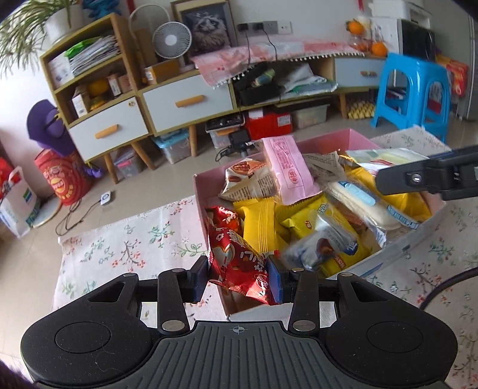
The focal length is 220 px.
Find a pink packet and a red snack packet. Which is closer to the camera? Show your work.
Pink packet: at (296, 185), depth ≈ 20.4 cm
Red snack packet: at (238, 269), depth ≈ 12.7 cm
Compare the depths: 12.7 < 20.4
Closer to the camera: red snack packet
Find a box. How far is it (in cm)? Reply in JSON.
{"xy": [163, 70], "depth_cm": 76.2}
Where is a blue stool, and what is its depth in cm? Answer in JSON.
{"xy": [407, 119], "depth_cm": 77.2}
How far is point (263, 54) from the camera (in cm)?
81.1
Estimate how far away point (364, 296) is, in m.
0.08
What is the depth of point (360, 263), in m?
0.15
